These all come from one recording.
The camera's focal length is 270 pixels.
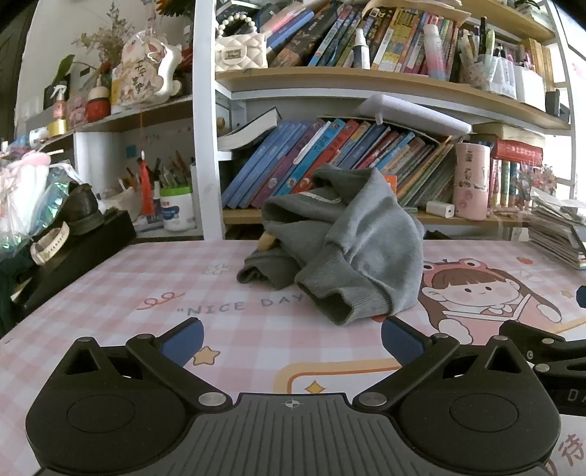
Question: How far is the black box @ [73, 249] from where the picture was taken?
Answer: Close to 0.384m.

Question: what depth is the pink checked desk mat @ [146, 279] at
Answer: Maybe 0.370m.

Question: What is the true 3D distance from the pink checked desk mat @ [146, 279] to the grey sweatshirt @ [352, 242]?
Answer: It comes to 0.298m.

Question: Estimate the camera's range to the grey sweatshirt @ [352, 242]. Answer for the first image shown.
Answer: Estimated at 0.289m.

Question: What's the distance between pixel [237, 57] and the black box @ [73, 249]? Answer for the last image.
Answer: Roughly 0.479m in a straight line.

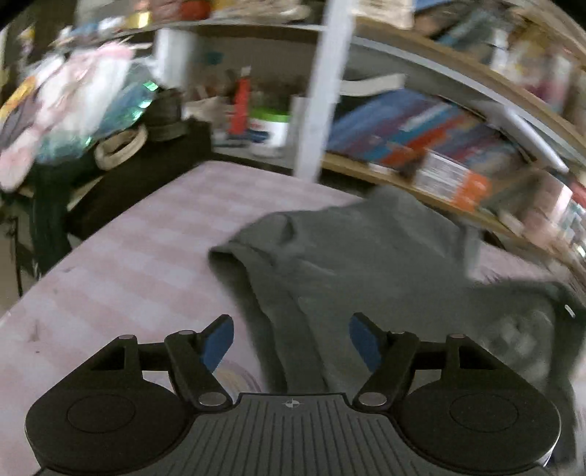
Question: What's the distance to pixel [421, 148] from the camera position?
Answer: 0.503m from the camera.

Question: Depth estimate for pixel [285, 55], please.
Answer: Estimated at 0.626m.

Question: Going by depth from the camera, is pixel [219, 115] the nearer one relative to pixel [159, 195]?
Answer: no

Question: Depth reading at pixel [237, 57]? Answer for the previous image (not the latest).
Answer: I'd say 0.426m.

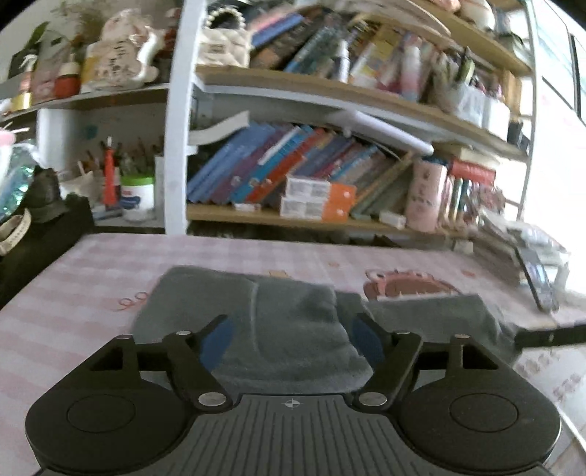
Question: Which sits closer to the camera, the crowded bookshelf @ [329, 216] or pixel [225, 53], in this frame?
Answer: Pixel [225, 53] is nearer the lens.

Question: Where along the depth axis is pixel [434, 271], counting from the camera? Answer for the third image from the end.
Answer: 0.368m or so.

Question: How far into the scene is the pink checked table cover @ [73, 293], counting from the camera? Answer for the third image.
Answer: 0.283m or so.

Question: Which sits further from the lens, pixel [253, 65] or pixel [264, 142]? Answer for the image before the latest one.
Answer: Pixel [253, 65] is further away.

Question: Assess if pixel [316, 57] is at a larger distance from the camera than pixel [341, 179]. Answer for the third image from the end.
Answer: yes

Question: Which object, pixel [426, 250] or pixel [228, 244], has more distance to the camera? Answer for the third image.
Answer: Farther: pixel [426, 250]

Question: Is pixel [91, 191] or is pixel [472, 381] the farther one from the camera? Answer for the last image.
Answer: Pixel [91, 191] is further.

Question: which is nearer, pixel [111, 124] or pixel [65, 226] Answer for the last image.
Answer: Closer: pixel [65, 226]

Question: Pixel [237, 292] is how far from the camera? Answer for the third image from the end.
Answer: I'd estimate 0.334m.

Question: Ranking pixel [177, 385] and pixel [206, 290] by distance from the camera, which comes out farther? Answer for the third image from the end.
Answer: Pixel [206, 290] is the more distant one.

